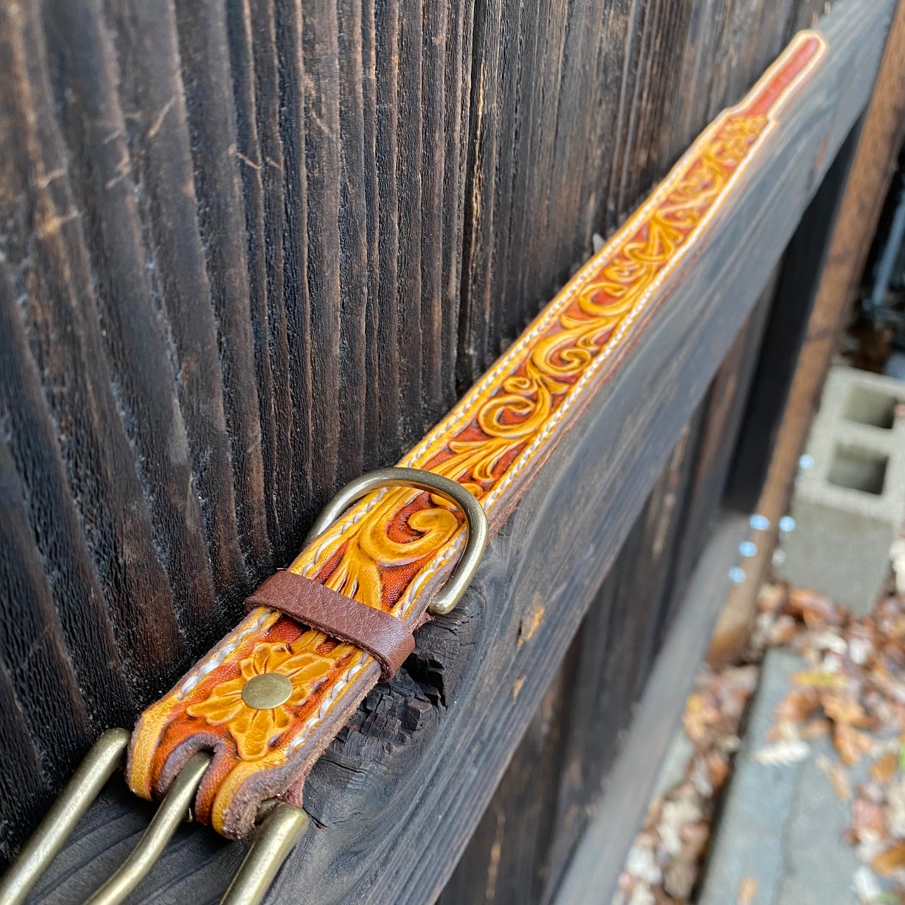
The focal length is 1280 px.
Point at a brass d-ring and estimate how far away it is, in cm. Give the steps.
Location: (430, 486)
Edge pixels: (349, 482), (482, 555)
Size in pixels = √((482 − 349)² + (555 − 482)²) = 152 px
Actual size ≈ 4.1 cm
Depth = focal length × actual size ÷ size in pixels = 1280 × 4.1 ÷ 152 = 34.5 cm
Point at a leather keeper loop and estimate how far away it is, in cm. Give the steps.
Location: (337, 618)
Edge pixels: (262, 582), (412, 651)
Size in pixels = √((412 − 262)² + (651 − 582)²) = 165 px
Actual size ≈ 4.1 cm
Depth = focal length × actual size ÷ size in pixels = 1280 × 4.1 ÷ 165 = 31.8 cm
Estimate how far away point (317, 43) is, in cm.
28.5
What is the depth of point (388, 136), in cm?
32.0
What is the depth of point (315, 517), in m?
0.35
